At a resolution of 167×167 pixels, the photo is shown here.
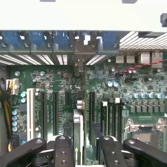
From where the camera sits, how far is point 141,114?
0.826ft

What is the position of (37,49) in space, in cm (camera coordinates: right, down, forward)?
(-4.2, -3.1, 12.6)

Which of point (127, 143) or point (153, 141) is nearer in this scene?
point (127, 143)

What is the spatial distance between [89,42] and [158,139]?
0.226 m

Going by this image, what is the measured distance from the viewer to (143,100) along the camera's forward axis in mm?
252

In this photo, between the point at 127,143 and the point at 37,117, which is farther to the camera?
the point at 37,117

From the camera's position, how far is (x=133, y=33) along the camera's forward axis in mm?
147

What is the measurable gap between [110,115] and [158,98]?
0.091 meters

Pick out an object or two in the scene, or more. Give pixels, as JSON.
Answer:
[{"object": "gpu", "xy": [77, 134]}]

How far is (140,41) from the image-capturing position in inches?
6.79

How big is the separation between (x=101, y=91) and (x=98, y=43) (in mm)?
126

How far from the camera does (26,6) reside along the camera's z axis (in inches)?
3.32

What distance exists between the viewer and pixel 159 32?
0.098 meters

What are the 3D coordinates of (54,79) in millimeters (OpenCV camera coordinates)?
(-49, -6, 235)

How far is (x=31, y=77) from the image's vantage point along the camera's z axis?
23.1 centimetres

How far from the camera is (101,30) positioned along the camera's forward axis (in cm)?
9.2

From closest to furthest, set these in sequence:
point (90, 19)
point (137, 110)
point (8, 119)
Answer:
point (90, 19) < point (8, 119) < point (137, 110)

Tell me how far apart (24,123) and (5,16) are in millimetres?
190
